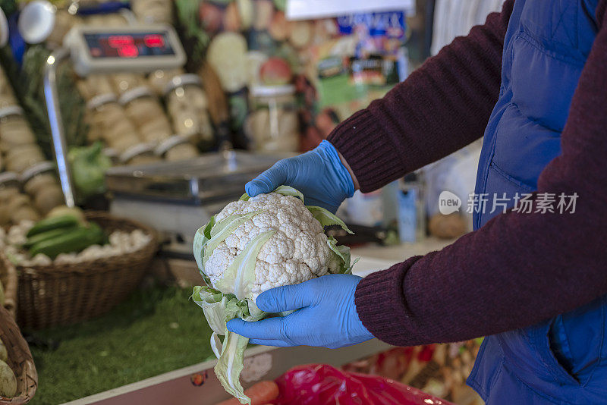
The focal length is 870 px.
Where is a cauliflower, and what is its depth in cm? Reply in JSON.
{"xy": [280, 249], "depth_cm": 116.7}
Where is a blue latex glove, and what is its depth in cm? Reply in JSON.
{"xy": [309, 315], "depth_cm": 111.1}
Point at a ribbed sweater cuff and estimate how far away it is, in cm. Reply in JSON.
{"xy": [385, 304], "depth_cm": 102.1}
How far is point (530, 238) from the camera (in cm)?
92.2
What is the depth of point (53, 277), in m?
1.652
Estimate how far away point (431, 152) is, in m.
1.318
